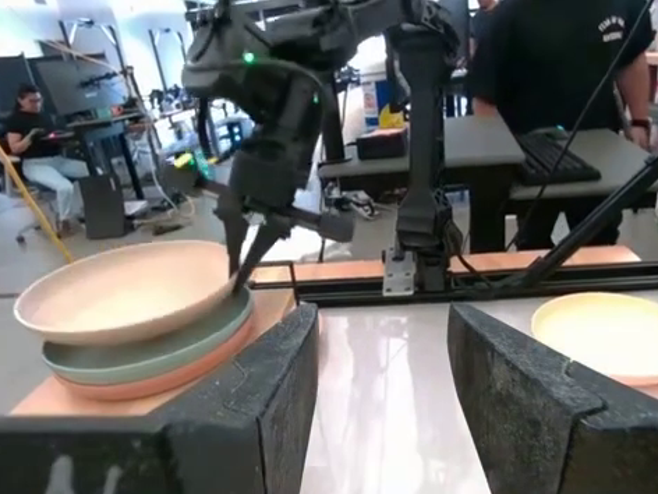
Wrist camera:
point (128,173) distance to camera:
4.01 metres
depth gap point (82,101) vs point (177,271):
3.21 metres
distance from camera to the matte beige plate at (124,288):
0.48 metres
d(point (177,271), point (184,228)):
3.29 metres
